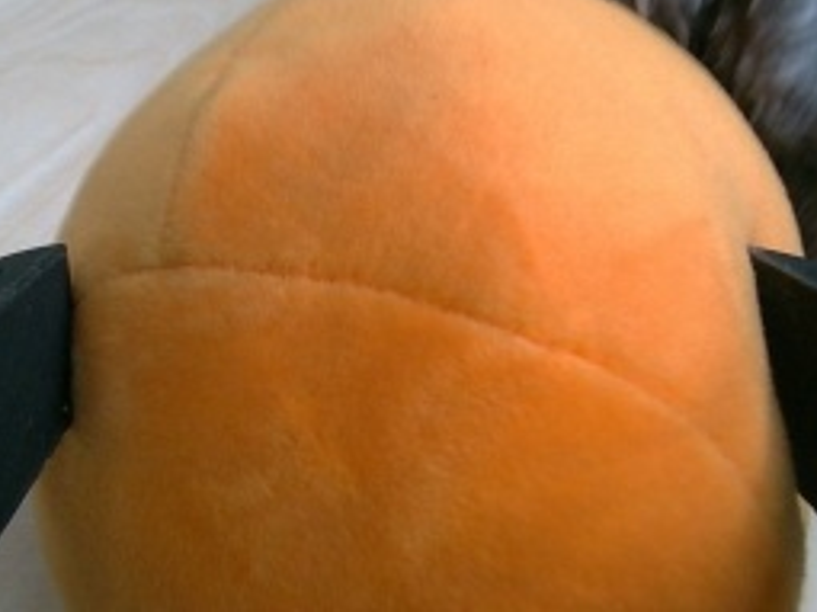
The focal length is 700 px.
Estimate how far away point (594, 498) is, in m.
0.07
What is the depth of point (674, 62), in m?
0.09
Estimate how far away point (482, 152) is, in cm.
7.4
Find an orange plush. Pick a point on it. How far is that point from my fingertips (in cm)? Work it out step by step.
Where the fingertips would meet: pixel (392, 273), depth ~ 11.4 cm
Orange plush: pixel (424, 411), depth ~ 7.0 cm
Forward = object depth - fingertip depth = 7.0 - 11.4 = -4.4 cm
Right of the fingertips ~ 0.0 cm
Down from the fingertips ~ 1.1 cm
Straight-line distance = sqrt(forward**2 + right**2 + down**2) = sqrt((-4.4)**2 + 0.0**2 + 1.1**2) = 4.5 cm
